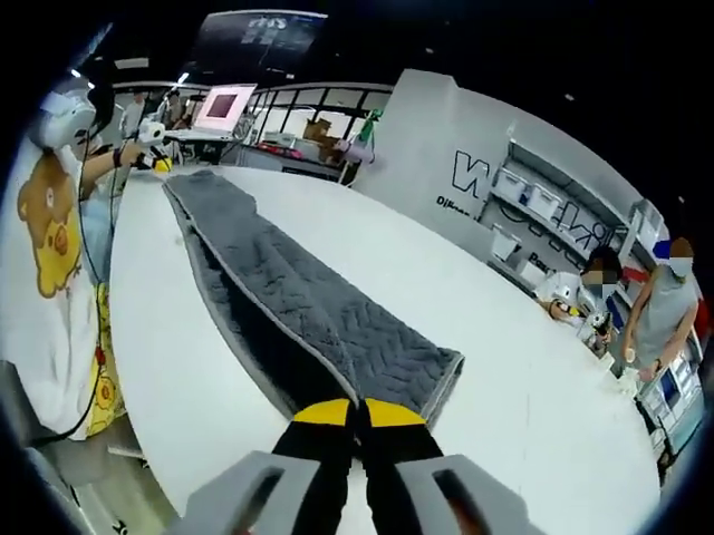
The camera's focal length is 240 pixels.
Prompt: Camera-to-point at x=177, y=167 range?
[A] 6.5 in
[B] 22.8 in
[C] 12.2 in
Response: B

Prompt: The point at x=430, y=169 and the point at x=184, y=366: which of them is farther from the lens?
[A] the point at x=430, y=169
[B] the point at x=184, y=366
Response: A

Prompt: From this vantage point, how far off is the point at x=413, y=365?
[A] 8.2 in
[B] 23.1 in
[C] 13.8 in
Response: A

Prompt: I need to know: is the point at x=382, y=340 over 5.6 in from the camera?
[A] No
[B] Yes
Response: B

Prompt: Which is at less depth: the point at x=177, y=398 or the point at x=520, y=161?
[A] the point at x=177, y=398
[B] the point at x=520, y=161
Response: A

